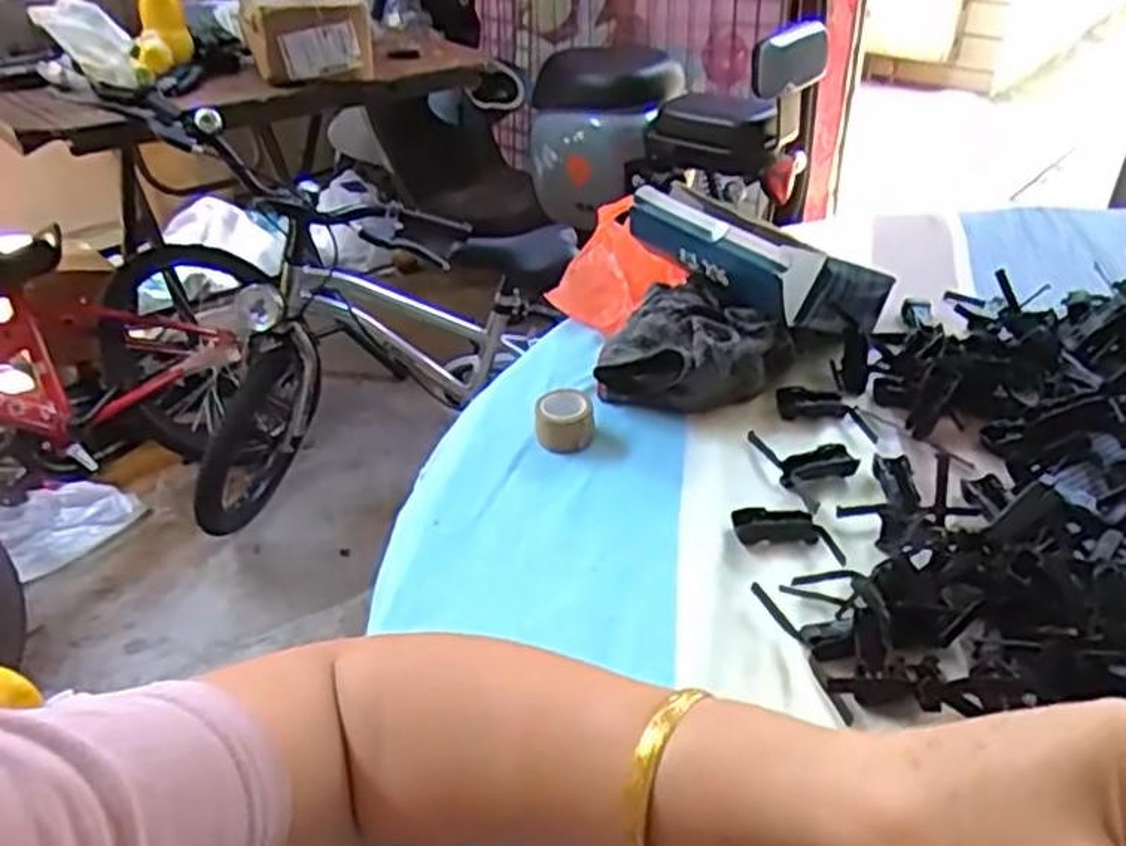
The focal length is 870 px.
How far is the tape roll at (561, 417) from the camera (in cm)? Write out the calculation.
Endpoints: (564, 388), (564, 454)
True span ≈ 4.2 cm
Apparent span = 454 − 388 = 66 px
Depth = focal length × true span ÷ apparent span = 870 × 4.2 ÷ 66 = 55.4 cm
